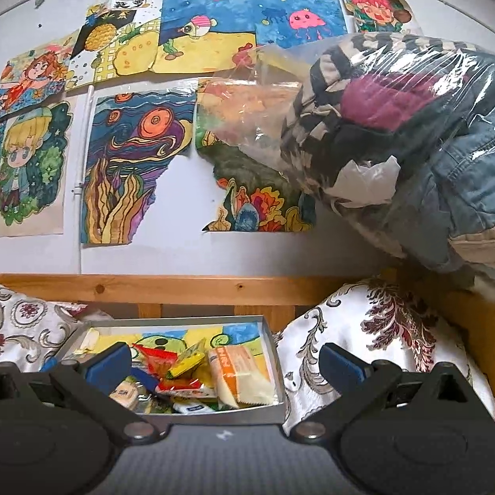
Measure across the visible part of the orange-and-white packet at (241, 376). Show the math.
Actual size ≈ 5.2 cm
Endpoints: (215, 383), (260, 372)
Size in the image = √((260 − 215)² + (383 − 372)²) = 46 px
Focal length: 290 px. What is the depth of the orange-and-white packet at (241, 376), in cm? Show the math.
Depth = focal length × actual size ÷ size in the image = 290 × 5.2 ÷ 46 = 32.8 cm
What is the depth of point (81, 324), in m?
0.524
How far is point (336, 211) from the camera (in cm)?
44.1
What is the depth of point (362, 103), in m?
0.282
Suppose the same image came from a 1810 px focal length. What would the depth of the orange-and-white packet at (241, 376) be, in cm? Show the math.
Depth = focal length × actual size ÷ size in the image = 1810 × 5.2 ÷ 46 = 204.6 cm
